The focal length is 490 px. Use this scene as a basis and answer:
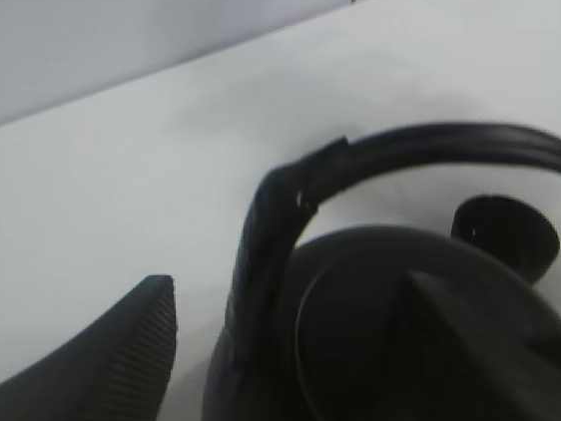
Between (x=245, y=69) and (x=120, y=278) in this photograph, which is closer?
(x=120, y=278)

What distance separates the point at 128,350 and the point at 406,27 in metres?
0.466

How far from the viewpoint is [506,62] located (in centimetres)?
43.1

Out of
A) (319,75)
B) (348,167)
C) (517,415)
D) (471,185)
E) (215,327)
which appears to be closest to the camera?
(517,415)

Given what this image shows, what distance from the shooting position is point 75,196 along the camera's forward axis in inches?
13.12

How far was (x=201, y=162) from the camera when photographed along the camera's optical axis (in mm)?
353

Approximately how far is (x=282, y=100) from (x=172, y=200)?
0.134 metres

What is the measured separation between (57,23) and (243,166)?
0.580 ft

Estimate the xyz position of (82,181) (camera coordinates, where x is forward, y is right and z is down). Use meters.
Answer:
(0.343, -0.137, -0.021)

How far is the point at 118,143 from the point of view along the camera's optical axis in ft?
1.214

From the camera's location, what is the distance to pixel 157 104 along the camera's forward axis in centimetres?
40.3

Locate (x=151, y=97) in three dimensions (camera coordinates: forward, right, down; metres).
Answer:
(0.409, -0.108, -0.095)

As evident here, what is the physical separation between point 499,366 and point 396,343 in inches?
1.73

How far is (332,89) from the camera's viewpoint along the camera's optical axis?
0.411m

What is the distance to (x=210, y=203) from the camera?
0.326 meters

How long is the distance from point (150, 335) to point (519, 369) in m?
0.067

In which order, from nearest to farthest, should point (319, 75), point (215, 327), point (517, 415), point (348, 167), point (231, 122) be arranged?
point (517, 415) → point (348, 167) → point (215, 327) → point (231, 122) → point (319, 75)

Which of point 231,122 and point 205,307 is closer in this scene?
point 205,307

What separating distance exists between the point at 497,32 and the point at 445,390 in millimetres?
461

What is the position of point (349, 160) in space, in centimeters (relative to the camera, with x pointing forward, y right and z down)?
(10.4, 1.5, -1.1)

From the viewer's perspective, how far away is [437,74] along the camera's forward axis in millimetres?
421

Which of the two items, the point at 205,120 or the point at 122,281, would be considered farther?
the point at 205,120

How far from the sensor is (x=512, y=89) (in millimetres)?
404
